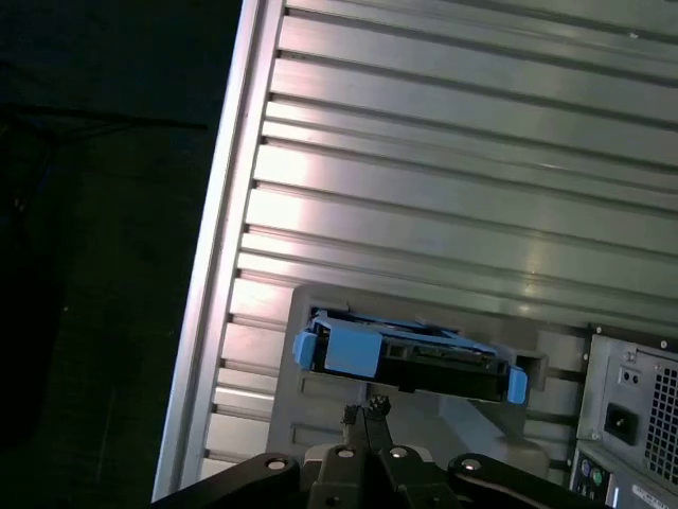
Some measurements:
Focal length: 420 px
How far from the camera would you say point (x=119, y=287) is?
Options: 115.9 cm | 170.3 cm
115.9 cm

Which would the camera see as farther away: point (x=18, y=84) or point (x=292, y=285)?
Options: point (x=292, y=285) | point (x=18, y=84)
point (x=18, y=84)

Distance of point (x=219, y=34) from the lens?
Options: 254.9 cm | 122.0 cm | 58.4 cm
122.0 cm

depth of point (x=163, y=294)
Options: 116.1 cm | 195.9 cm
116.1 cm

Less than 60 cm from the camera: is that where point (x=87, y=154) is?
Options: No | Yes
No

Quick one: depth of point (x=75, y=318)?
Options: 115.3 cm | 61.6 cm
115.3 cm

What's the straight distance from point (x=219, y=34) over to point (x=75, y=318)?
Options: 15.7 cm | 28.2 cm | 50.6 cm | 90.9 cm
90.9 cm

